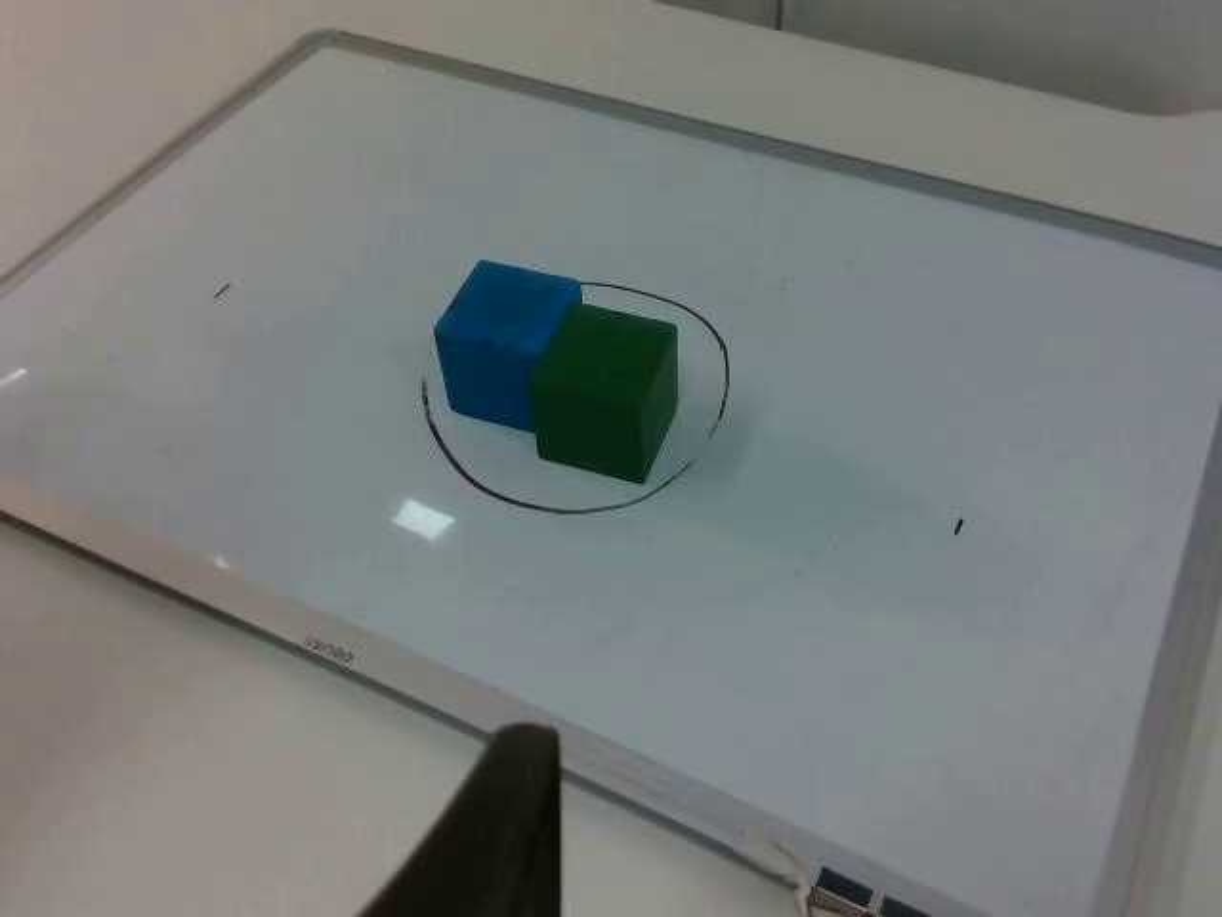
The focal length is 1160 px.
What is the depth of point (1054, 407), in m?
0.517
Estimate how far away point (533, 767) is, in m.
0.105
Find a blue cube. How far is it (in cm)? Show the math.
Position in the image: (493, 333)
Edge pixels: (471, 415), (523, 269)
Span in pixels = √((523 - 471)² + (415 - 269)²) = 155 px
True span ≈ 6.8 cm
Depth = focal length · true span / span in pixels = 1160 · 6.8 / 155 = 50.9 cm
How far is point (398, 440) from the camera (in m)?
0.524
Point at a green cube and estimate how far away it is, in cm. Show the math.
Position in the image: (604, 383)
Edge pixels: (584, 469), (623, 314)
Span in pixels = √((623 - 584)² + (469 - 314)²) = 160 px
True span ≈ 6.8 cm
Depth = focal length · true span / span in pixels = 1160 · 6.8 / 160 = 49.3 cm
